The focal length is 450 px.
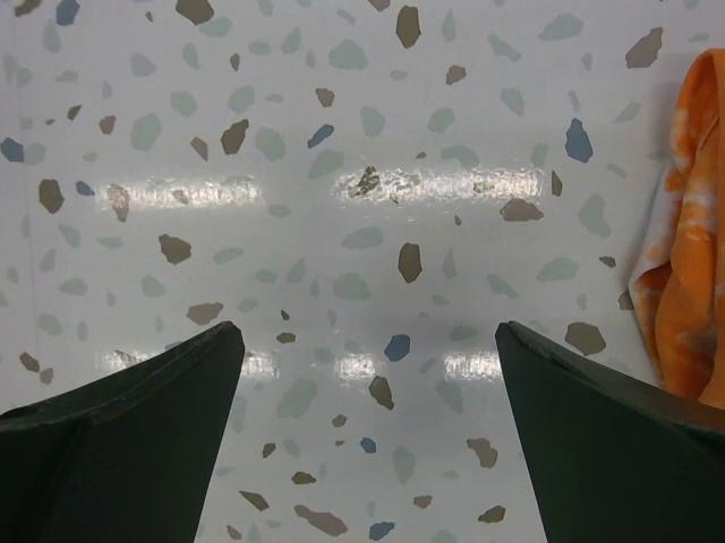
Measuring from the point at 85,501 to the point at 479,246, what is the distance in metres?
0.195

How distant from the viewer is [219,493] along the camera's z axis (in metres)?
0.251

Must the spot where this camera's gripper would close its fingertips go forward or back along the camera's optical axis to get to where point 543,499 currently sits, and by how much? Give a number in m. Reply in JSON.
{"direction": "back", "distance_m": 0.038}

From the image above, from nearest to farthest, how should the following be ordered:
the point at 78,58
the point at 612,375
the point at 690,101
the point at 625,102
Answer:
the point at 612,375, the point at 690,101, the point at 625,102, the point at 78,58

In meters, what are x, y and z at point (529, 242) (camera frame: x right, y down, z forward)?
(0.080, -0.018, 0.226)

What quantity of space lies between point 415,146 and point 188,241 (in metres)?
0.131

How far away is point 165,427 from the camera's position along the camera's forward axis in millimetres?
96

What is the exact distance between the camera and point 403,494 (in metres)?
0.242

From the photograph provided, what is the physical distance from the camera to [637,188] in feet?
0.720

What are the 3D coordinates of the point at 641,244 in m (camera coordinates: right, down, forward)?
(0.135, -0.017, 0.221)

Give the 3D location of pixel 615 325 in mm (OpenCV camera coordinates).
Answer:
(125, 24, 226)

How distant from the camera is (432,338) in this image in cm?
23.4

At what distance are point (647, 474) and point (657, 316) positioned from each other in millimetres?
166

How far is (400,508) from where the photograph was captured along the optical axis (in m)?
0.243

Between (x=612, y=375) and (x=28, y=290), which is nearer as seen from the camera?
(x=612, y=375)

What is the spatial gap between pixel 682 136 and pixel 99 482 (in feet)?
0.811

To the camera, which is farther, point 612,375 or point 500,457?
point 500,457

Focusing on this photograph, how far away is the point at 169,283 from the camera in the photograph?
244 mm

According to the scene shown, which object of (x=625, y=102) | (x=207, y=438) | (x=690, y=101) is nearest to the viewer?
(x=207, y=438)

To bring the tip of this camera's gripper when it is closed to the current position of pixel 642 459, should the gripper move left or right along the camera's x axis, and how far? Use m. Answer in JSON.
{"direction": "right", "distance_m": 0.045}

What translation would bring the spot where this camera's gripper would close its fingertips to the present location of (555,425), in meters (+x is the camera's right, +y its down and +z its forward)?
(0.044, 0.017, -0.046)

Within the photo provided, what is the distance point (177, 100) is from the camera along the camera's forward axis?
0.236m

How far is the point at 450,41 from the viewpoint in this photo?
0.222 metres

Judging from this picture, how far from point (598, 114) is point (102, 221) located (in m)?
0.267

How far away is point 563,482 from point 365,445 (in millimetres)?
156

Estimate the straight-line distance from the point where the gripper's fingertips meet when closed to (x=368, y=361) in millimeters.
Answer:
93
